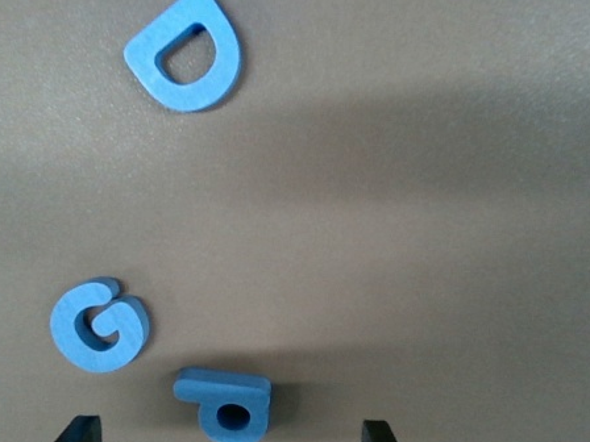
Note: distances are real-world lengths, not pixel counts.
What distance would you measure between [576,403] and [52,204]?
19.0 cm

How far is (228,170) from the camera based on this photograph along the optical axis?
0.164 meters

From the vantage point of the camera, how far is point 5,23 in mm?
156

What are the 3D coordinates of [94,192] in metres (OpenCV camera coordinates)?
(-0.066, -0.009, 0.165)

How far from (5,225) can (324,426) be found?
131mm

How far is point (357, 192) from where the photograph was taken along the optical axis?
165 mm

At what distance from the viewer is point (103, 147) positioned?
0.534 feet

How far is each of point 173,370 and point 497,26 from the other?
5.94 inches

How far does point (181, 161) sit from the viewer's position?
0.163 metres

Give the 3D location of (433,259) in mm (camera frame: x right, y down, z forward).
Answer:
(45, 13, 168)

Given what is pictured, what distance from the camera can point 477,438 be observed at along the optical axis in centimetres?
17.8

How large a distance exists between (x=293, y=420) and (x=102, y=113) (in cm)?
12.2

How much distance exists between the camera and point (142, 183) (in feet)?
0.539

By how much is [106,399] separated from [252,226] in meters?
0.083

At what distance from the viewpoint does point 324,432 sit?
17.8cm

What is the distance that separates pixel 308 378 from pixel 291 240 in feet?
0.162

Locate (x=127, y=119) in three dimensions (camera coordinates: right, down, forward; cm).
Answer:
(-5.3, -3.2, 16.1)

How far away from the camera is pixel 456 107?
0.161 metres
